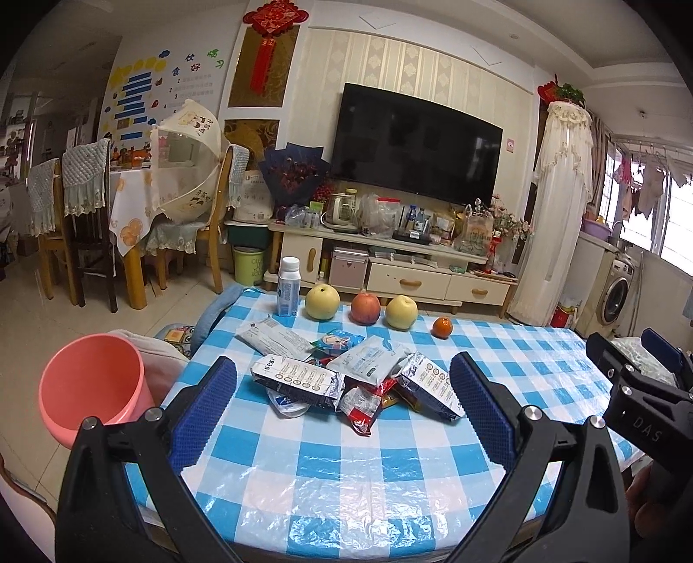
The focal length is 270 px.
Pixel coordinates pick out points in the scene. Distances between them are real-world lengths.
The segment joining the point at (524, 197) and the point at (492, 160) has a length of 1.5ft.
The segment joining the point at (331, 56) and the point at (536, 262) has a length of 7.0ft.
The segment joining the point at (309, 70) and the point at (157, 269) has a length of 5.7ft.
